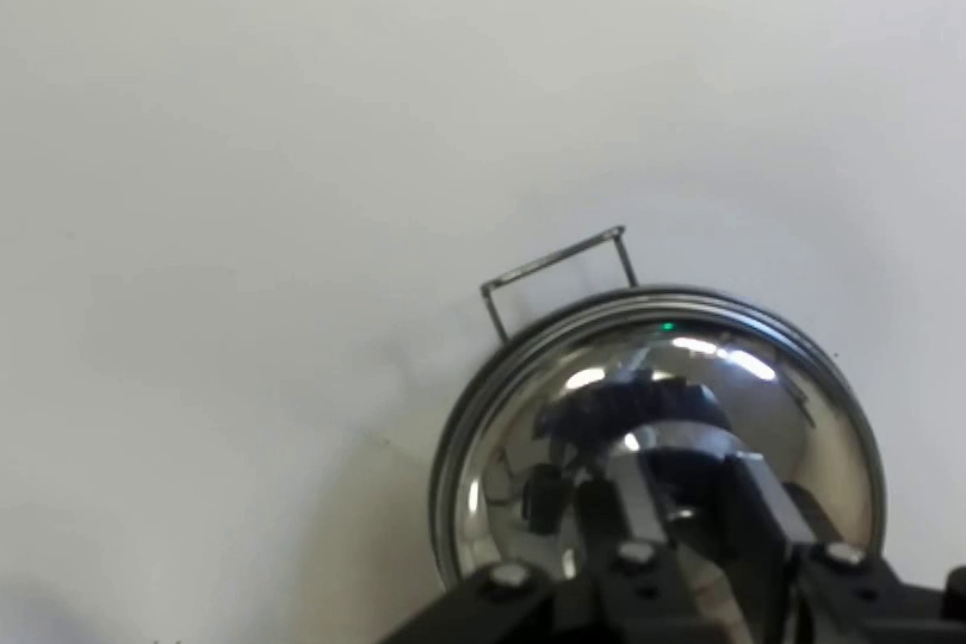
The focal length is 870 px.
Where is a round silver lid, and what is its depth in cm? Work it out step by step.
Pixel: (669, 367)
Edge pixels: (440, 446), (860, 410)
Span in the image = sqrt((860 - 440)^2 + (446 - 410)^2) = 422 px
True span: about 9.9 cm
Depth = focal length * true span / span in the image = 870 * 9.9 / 422 = 20.4 cm
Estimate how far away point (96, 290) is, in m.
0.22
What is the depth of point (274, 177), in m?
0.21
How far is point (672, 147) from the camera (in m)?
0.22
